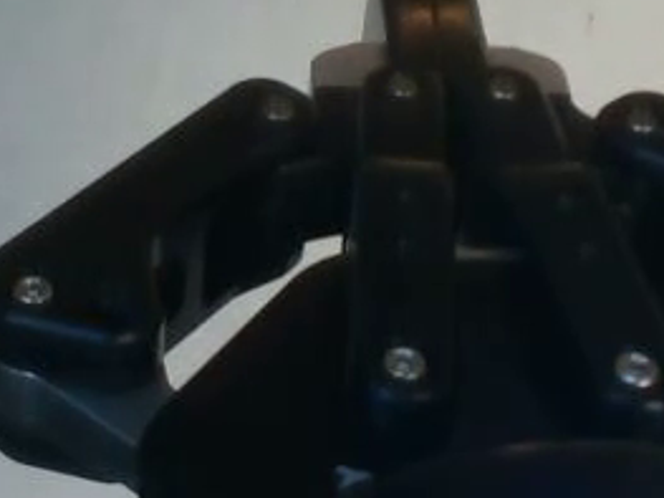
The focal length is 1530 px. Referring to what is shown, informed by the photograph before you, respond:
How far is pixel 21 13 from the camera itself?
0.404 metres

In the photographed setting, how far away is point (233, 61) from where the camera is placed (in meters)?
0.416

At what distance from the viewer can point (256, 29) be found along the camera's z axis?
413 millimetres

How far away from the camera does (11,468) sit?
464 millimetres

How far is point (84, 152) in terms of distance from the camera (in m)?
0.423

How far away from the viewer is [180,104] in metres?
0.420

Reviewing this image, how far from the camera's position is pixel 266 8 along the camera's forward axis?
411 millimetres

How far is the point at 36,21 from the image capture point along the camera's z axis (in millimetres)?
405
